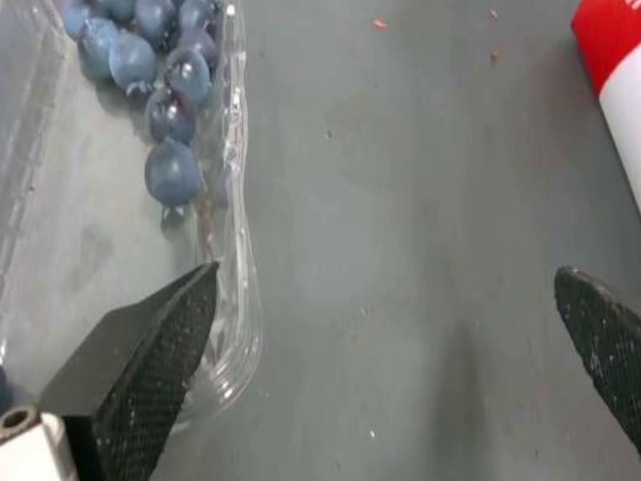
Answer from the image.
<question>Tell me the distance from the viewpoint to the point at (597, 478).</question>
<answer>12.9 centimeters.</answer>
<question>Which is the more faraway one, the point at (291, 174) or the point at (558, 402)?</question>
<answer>The point at (291, 174).</answer>
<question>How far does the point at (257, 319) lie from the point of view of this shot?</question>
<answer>15.2 centimeters.</answer>
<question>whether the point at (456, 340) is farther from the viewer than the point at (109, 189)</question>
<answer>No.</answer>
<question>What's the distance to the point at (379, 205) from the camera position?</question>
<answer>18.3 centimeters.</answer>
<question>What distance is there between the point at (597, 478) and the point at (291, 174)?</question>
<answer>14.9 centimeters.</answer>
